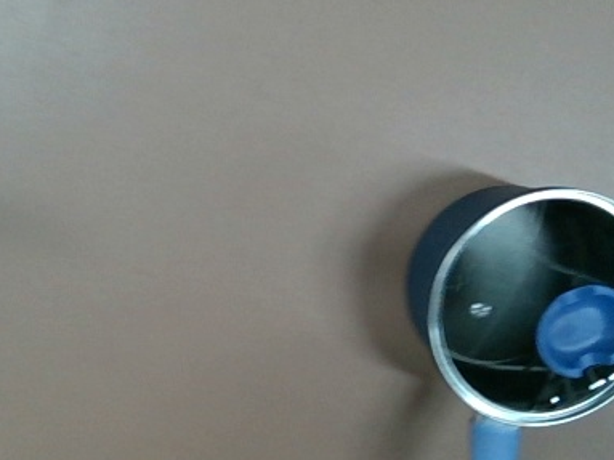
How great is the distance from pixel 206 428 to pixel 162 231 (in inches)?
6.65

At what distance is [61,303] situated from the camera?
1.581ft

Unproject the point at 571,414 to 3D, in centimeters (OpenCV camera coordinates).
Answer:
(19.3, 13.5, 44.6)

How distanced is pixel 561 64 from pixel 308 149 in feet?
0.69

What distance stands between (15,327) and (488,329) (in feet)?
1.22

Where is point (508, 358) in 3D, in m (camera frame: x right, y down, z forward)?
(0.160, 0.102, 0.489)

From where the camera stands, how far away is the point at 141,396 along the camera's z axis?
1.636 feet

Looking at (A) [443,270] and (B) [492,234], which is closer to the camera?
(A) [443,270]

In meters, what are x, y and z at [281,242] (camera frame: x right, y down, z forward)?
(-0.021, 0.011, 0.494)

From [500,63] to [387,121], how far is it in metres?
0.10

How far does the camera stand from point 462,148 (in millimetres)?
498

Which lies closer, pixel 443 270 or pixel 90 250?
pixel 443 270

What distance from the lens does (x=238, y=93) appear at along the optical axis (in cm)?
47.5

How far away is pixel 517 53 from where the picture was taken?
1.614ft

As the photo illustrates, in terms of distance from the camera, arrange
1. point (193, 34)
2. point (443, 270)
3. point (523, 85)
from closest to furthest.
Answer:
point (443, 270) < point (193, 34) < point (523, 85)

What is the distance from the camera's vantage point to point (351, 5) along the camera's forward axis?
47.5 cm

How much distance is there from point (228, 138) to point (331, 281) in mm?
138

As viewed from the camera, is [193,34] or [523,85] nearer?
[193,34]

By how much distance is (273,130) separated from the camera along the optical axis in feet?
1.58

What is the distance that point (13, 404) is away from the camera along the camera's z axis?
48.9cm

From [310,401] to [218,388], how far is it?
77 mm

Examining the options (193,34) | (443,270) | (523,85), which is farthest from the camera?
(523,85)

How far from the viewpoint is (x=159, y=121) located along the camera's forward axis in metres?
0.47
